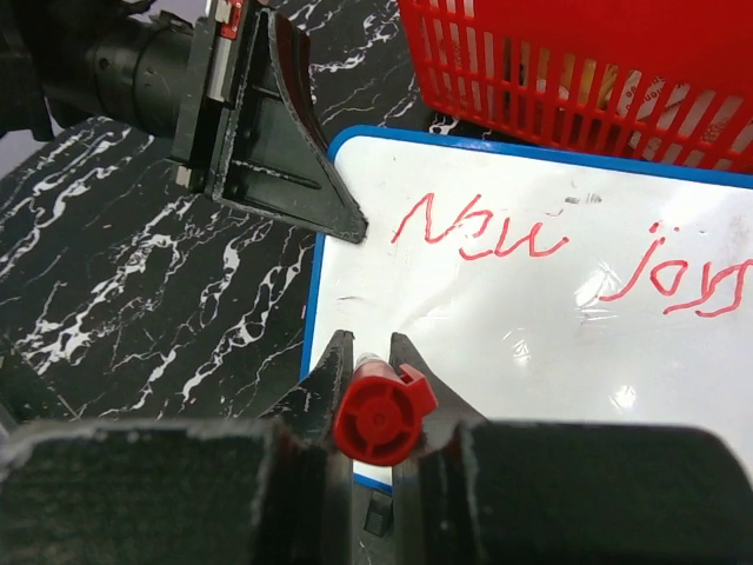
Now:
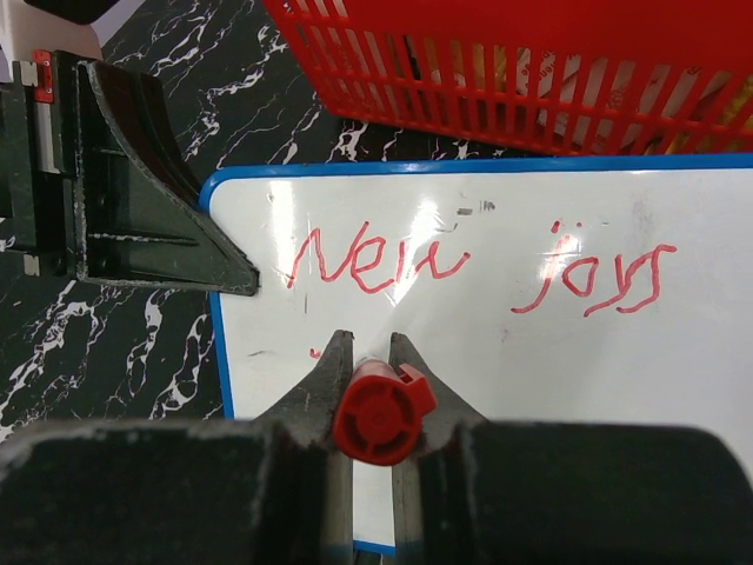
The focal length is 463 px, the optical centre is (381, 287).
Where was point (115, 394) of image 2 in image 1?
[187, 323]
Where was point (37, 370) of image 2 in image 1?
[117, 288]
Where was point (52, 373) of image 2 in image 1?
[130, 294]
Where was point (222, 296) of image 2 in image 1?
[329, 239]
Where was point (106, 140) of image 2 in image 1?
[263, 81]
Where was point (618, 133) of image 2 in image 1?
[705, 166]
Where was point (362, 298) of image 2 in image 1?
[460, 263]
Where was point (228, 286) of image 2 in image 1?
[338, 231]
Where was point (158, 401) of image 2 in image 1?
[225, 336]
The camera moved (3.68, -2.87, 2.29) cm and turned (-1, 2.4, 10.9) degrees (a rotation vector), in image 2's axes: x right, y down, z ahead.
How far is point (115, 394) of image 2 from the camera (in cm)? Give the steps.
Match in image 1: (187, 323)
Lens distortion: small
Corrected for the turn = (187, 323) rotated by (1, -2.4, -10.9) degrees = (174, 354)
Parallax in x = 174 − 115 = 59 px
Pixels from centre = 174 − 381 = -207 px
Depth = (focal length × move right − pixels from centre × move ahead) ÷ parallax = (463 × 3.68 − (-207) × 2.29) ÷ 59 = (1703.84 − (-474.03)) ÷ 59 = 2177.87 ÷ 59 = 36.9 cm
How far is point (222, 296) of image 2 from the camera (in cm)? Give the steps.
Match in image 1: (329, 239)
Lens distortion: small
Corrected for the turn = (329, 239) rotated by (1, -2.4, -10.9) degrees = (300, 243)
Parallax in x = 300 − 222 = 78 px
Pixels from centre = 300 − 381 = -81 px
Depth = (focal length × move right − pixels from centre × move ahead) ÷ parallax = (463 × 3.68 − (-81) × 2.29) ÷ 78 = (1703.84 − (-185.49)) ÷ 78 = 1889.33 ÷ 78 = 24.2 cm
